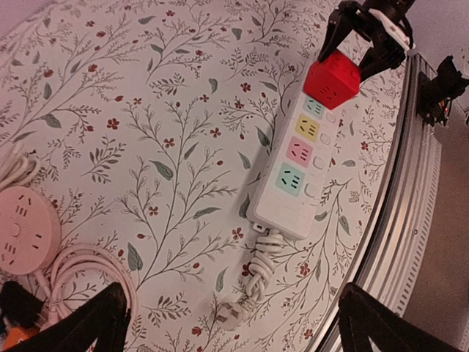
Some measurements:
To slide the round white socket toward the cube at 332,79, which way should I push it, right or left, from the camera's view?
right
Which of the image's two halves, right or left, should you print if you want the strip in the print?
right
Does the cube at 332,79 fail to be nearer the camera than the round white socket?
yes
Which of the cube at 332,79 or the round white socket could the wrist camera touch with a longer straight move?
the cube
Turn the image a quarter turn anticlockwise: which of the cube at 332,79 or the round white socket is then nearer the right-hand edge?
the round white socket
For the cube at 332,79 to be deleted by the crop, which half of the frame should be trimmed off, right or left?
right
